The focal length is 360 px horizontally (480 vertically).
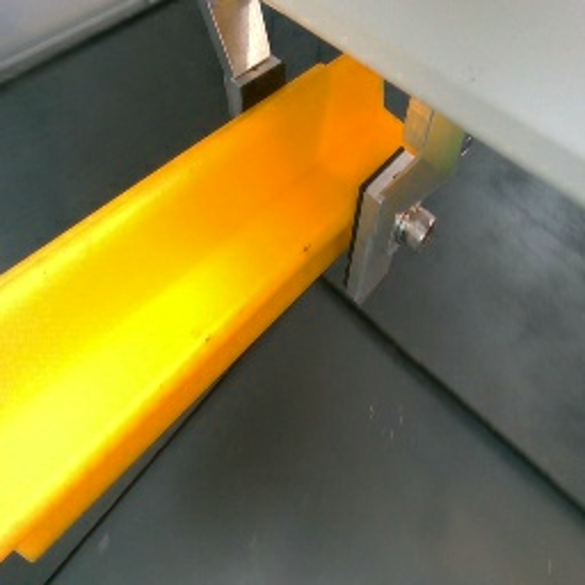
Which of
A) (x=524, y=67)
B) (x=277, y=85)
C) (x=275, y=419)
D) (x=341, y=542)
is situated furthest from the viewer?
(x=275, y=419)

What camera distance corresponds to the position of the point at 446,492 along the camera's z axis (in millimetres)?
277

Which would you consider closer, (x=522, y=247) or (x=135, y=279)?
(x=135, y=279)

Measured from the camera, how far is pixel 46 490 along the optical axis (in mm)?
88

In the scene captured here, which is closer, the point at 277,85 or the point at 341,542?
the point at 277,85

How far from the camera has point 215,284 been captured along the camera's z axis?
114mm

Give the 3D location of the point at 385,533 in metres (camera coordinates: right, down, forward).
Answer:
(0.074, 0.133, 0.263)

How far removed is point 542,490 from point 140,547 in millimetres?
308

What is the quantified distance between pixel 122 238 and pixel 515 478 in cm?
31.6

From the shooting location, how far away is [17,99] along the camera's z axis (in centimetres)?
22.2

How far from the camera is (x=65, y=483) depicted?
0.089 meters

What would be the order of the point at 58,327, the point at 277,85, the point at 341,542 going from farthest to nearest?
1. the point at 341,542
2. the point at 277,85
3. the point at 58,327

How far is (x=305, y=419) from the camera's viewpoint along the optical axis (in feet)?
0.987

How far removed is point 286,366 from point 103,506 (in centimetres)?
16.3

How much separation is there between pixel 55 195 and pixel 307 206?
0.193 metres

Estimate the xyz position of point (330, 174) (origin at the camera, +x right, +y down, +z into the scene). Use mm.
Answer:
(17, -35, 137)

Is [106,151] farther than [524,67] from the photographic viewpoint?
Yes

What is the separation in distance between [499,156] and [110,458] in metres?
0.312

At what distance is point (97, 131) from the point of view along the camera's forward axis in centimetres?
24.7

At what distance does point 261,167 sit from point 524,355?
10.16 inches

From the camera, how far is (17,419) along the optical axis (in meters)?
0.092

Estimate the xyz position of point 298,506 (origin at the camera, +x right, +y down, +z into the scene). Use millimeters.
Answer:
(10, 120, 270)

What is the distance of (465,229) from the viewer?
0.297 m
